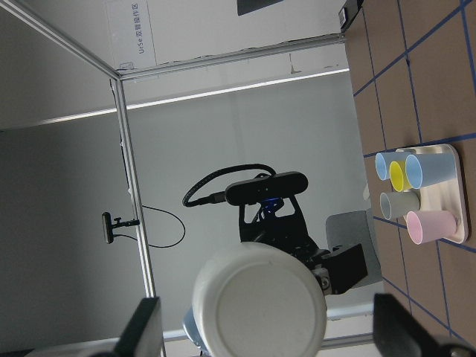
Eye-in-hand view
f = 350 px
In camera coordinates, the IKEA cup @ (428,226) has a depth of 30 inches.
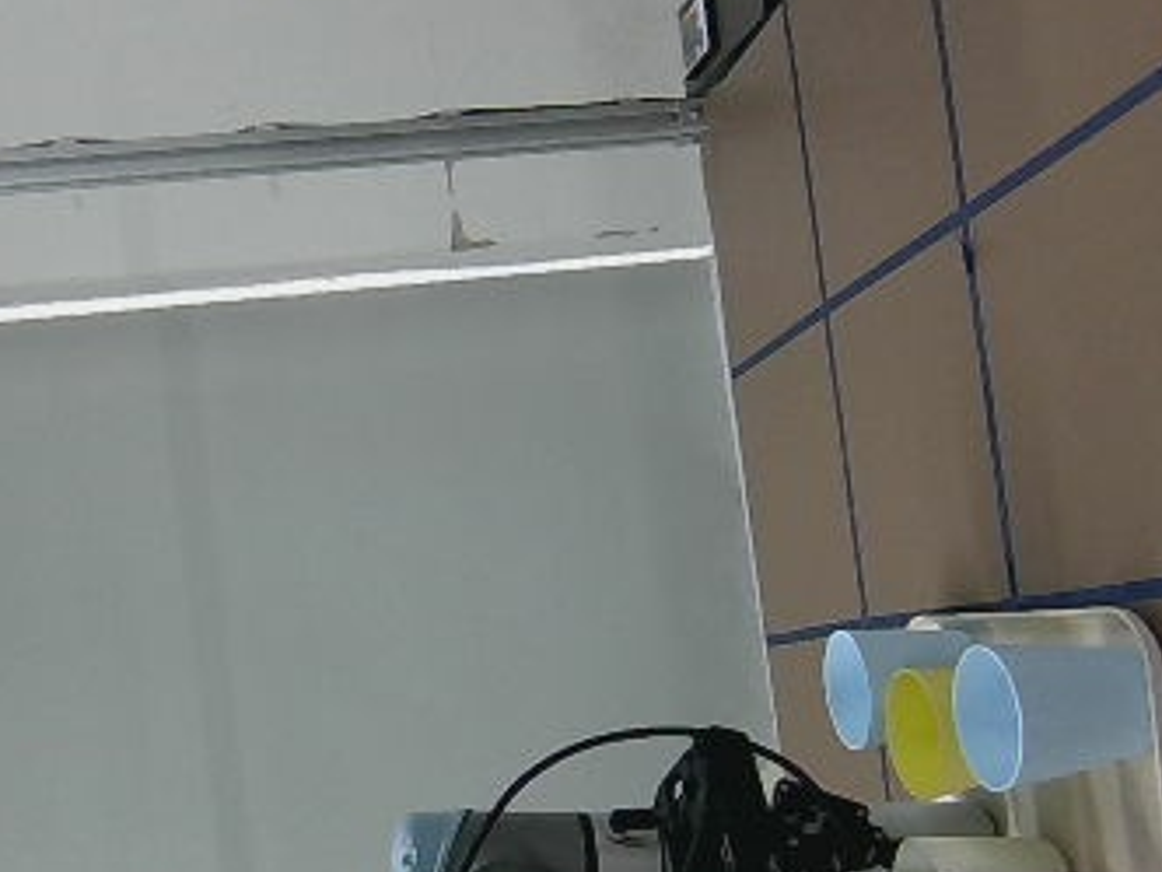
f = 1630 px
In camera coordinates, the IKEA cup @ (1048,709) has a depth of 32 inches.
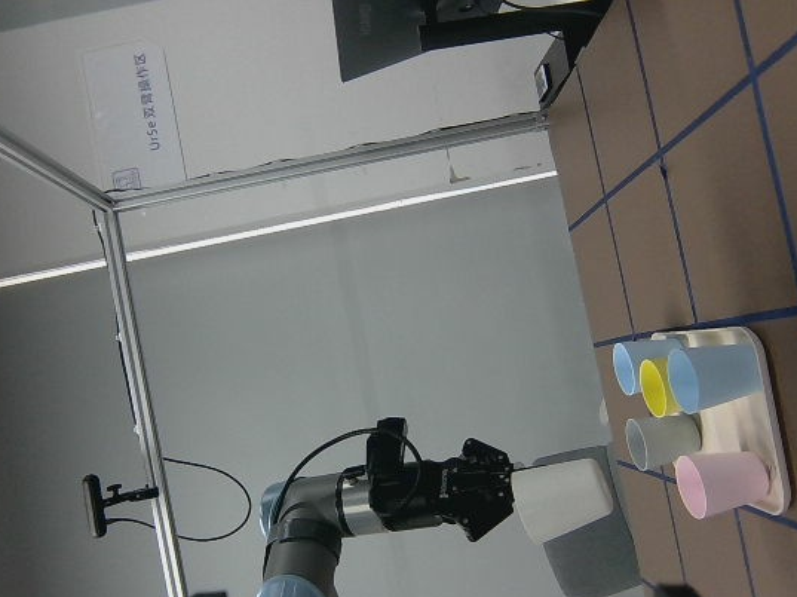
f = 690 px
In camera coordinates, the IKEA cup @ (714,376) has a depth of 30 inches.
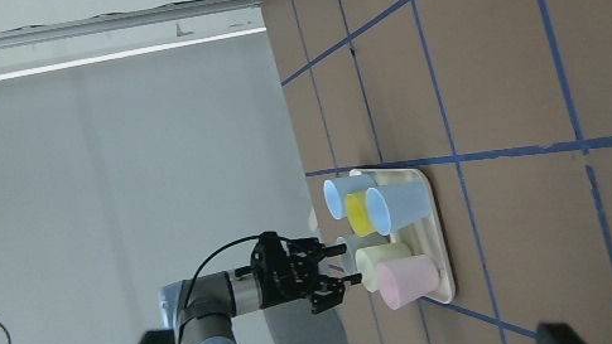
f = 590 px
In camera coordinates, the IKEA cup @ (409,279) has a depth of 36 inches.
